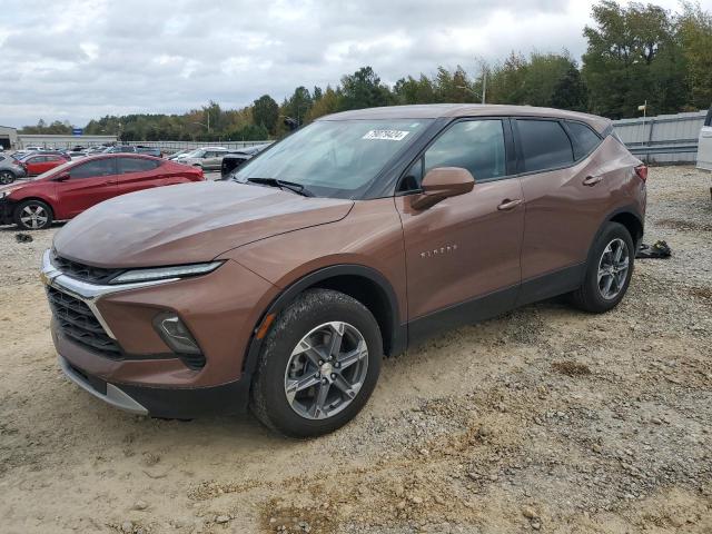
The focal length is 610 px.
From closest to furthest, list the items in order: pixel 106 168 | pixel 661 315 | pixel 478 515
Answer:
pixel 478 515, pixel 661 315, pixel 106 168

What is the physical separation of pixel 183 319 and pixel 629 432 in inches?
95.7

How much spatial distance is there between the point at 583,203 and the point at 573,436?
2.04m

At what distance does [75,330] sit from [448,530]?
2.05 m

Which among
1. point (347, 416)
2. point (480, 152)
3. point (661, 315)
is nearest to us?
point (347, 416)

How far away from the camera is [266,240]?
2.97 metres

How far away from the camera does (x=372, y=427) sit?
3.39 m

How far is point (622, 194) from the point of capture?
16.4 ft

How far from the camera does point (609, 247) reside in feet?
16.4

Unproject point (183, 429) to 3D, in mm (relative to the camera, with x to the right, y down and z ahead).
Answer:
(-972, 916, 3402)

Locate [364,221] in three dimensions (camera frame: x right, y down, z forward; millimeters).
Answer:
(46, -246, 3311)

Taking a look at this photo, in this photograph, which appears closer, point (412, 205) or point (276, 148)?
point (412, 205)

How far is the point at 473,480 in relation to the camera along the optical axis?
2.91m

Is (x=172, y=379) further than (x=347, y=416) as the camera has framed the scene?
No

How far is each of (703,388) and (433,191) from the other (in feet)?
7.01

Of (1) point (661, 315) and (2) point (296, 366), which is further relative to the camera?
(1) point (661, 315)

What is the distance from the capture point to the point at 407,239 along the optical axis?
3.44 meters

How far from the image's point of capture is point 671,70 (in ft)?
166

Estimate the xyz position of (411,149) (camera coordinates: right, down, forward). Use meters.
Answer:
(0.33, -0.71, 3.65)

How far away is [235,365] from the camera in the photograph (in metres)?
2.87

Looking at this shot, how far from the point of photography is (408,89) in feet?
246

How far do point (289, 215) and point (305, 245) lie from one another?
204 millimetres

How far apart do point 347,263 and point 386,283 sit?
0.30 meters
